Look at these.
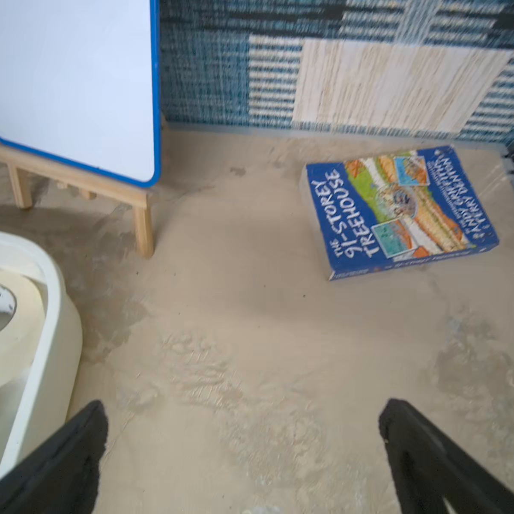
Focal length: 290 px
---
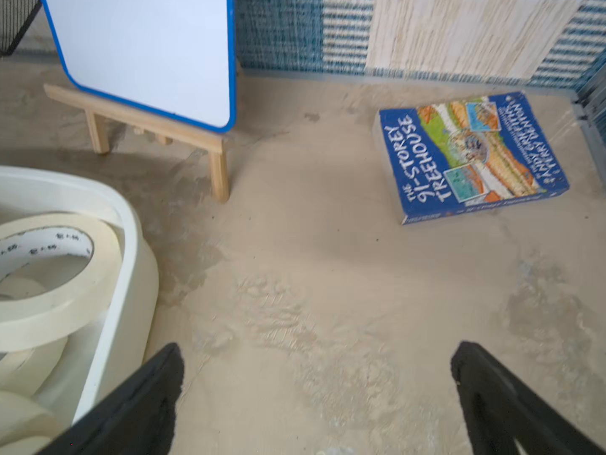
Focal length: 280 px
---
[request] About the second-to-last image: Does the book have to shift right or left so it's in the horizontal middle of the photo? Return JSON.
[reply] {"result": "left"}
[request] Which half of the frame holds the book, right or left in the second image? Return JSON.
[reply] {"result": "right"}
